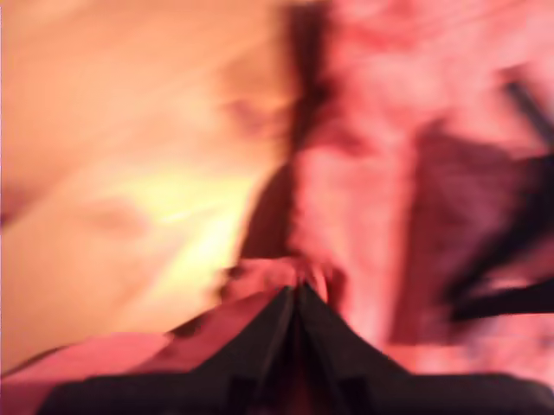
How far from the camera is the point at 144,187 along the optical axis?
142 millimetres

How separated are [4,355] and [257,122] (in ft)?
0.39

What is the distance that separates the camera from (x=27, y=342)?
0.392 feet

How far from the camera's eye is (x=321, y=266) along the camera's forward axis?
15.0cm

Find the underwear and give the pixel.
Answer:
[290, 271]

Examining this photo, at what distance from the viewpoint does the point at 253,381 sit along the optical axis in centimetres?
7.1

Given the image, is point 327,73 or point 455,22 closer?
point 327,73

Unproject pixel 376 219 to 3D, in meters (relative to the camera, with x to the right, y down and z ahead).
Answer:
(0.042, 0.002, 0.182)

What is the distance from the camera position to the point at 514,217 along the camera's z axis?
171mm

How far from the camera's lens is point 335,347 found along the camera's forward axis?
8.9 centimetres

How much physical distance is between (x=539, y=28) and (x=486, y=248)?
0.634 ft

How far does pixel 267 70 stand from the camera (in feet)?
0.57

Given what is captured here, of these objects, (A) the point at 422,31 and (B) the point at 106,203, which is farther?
(A) the point at 422,31

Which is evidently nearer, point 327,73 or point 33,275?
point 33,275

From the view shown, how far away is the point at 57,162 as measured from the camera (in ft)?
0.43

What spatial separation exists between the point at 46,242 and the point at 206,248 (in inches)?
2.04

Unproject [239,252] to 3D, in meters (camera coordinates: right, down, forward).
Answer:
(-0.019, 0.015, 0.155)

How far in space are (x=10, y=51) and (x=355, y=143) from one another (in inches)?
5.28
